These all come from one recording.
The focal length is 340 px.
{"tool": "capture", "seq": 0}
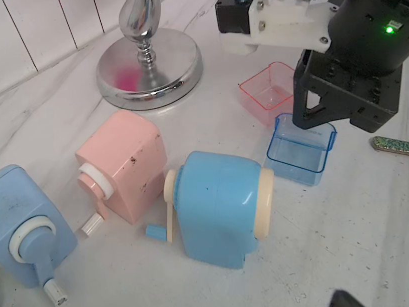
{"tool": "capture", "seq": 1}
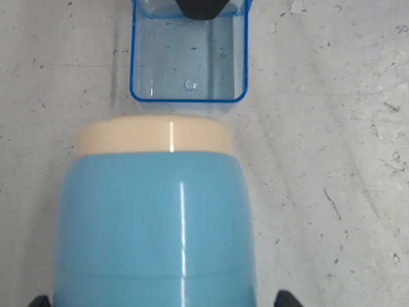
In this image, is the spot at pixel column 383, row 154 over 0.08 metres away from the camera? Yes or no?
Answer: Yes.
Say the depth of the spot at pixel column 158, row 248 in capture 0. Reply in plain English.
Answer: The spot at pixel column 158, row 248 in capture 0 sits about 0.302 metres away.
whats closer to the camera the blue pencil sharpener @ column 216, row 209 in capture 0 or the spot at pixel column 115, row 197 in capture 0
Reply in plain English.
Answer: The blue pencil sharpener @ column 216, row 209 in capture 0.
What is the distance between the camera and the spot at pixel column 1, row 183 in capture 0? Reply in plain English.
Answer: 0.251 metres, roughly.
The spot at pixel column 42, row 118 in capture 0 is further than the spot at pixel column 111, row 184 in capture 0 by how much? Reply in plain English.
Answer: It's 0.135 metres farther away.
